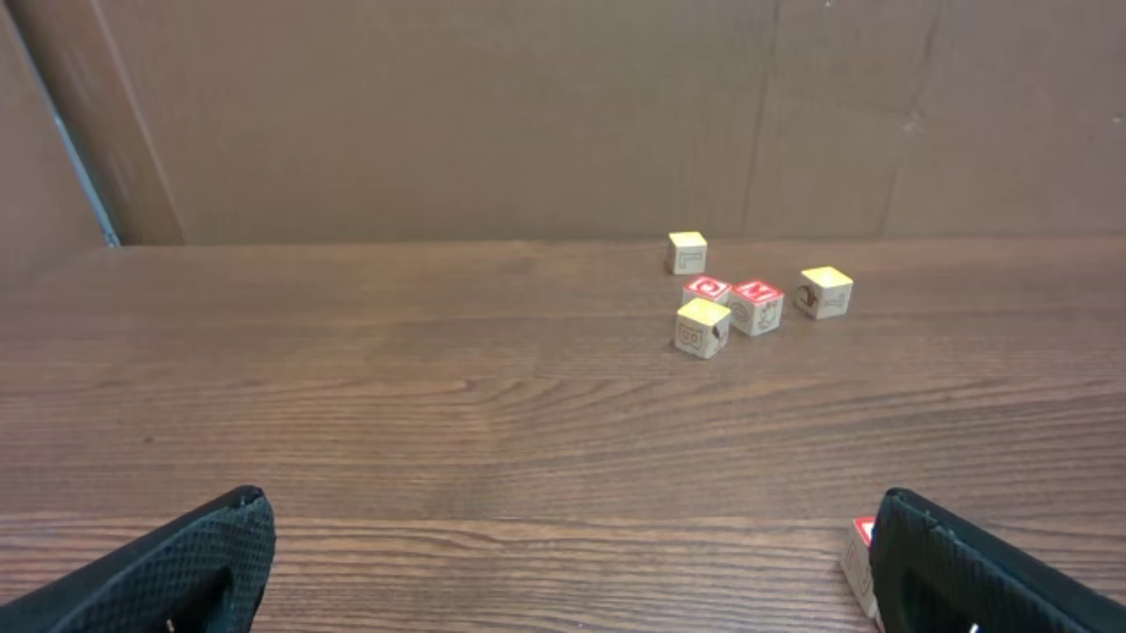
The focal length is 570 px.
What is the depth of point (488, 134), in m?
0.579
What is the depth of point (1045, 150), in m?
0.556
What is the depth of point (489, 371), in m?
0.414
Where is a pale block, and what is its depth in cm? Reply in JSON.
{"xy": [757, 299], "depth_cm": 43.3}
